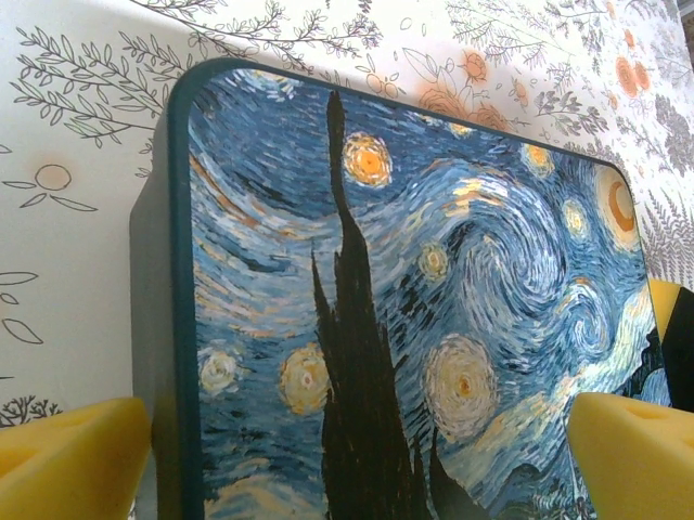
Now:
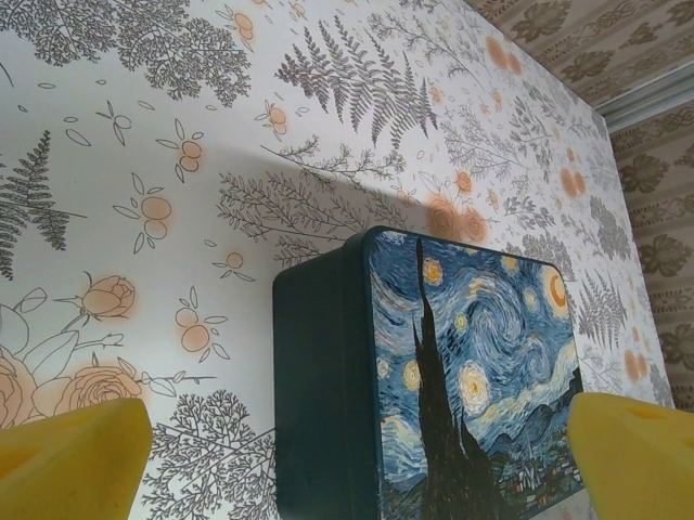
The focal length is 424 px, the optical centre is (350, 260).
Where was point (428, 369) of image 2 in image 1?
[351, 362]
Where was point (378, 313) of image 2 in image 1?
[212, 246]
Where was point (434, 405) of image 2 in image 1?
[363, 437]
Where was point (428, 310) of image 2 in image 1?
[355, 238]
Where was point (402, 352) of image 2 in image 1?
[280, 331]
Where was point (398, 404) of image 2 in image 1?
[263, 449]
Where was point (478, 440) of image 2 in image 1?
[470, 488]
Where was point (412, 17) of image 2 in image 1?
out of view
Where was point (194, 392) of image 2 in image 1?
out of view
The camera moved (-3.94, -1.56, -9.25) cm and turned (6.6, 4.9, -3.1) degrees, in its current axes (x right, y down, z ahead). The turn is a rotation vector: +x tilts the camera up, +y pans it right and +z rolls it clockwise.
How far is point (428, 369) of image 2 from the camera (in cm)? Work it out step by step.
In image 1: (351, 362)
Lens distortion: small
Corrected for the turn = (351, 362) rotated by (-6.6, -4.9, 3.1) degrees = (307, 415)
Shift in x = 307 − 428 = -121 px
Pixels from centre = 307 − 350 = -43 px
Depth = (focal length × move right − pixels from centre × move ahead) ÷ shift = (424 × (-3.94) − (-43) × (-9.25)) ÷ (-121) = (-1670.56 − 397.75) ÷ (-121) = -2068.31 ÷ (-121) = 17.1 cm
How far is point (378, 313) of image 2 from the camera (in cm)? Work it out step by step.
In image 1: (212, 246)
Lens distortion: small
Corrected for the turn = (212, 246) rotated by (-6.6, -4.9, 3.1) degrees = (170, 287)
Shift in x = 170 − 378 = -208 px
Pixels from centre = 170 − 350 = -180 px
Depth = (focal length × move right − pixels from centre × move ahead) ÷ shift = (424 × (-3.94) − (-180) × (-9.25)) ÷ (-208) = (-1670.56 − 1665) ÷ (-208) = -3335.56 ÷ (-208) = 16.0 cm
